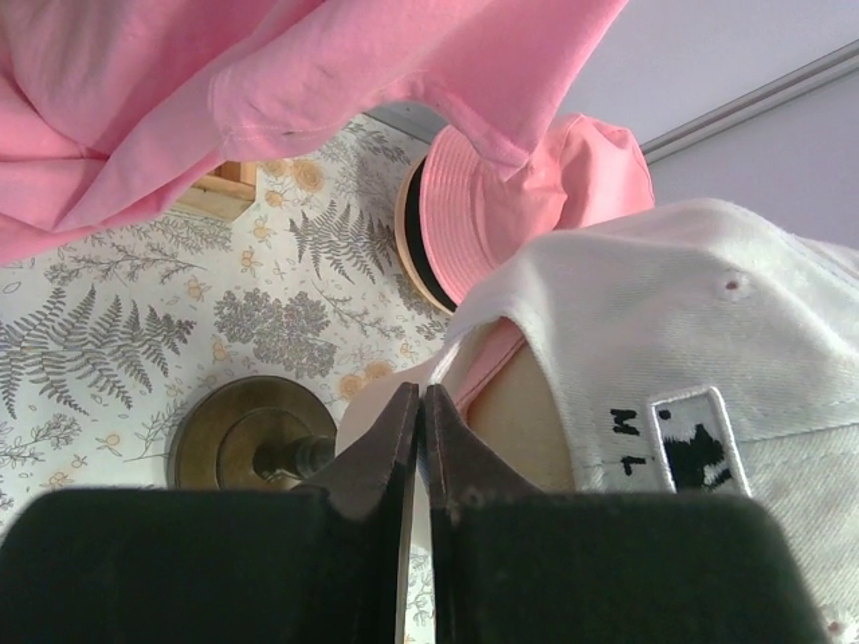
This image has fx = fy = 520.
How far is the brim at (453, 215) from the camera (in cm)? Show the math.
Physical span ≈ 5.7 cm
Endpoints: (421, 220), (475, 212)
Span in pixels = √((475 − 421)² + (220 − 212)²) = 55 px
Depth = focal length × physical span / span in pixels = 520 × 5.7 / 55 = 53.9 cm
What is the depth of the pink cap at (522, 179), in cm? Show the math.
Physical span ≈ 22.6 cm
Endpoints: (421, 230), (625, 129)
Span in pixels = √((625 − 421)² + (230 − 129)²) = 228 px
Depth = focal length × physical span / span in pixels = 520 × 22.6 / 228 = 51.5 cm
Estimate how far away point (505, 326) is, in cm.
14.0
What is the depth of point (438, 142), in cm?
54.4
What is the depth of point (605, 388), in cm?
12.1
